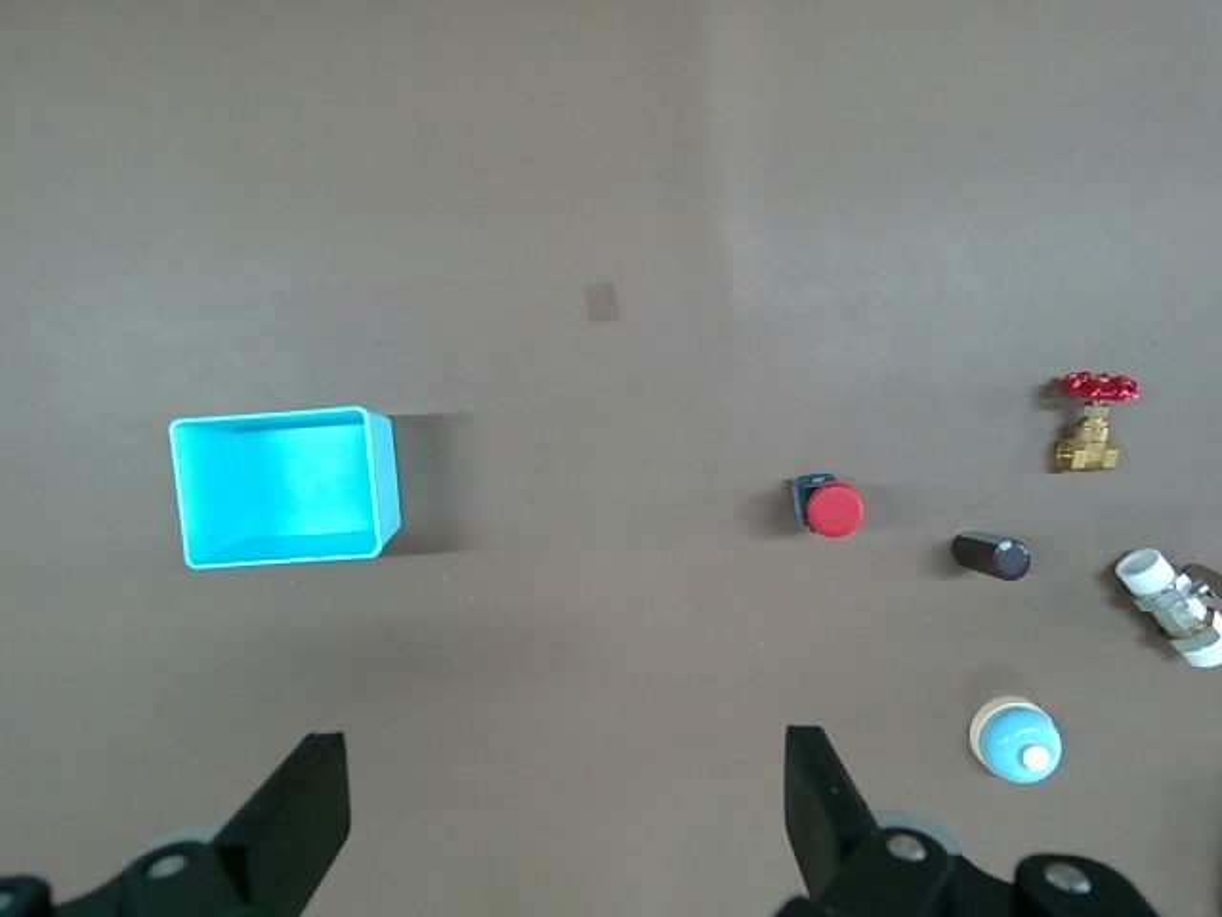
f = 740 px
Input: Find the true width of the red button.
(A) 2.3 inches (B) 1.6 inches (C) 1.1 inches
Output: B
